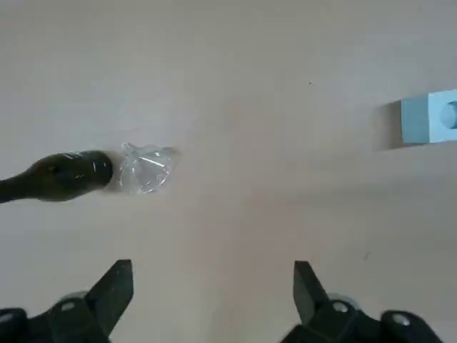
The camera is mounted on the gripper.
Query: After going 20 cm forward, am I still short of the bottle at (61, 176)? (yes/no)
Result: Yes
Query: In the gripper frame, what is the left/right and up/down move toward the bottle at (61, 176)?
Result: 27.7 cm to the left and 1.0 cm up
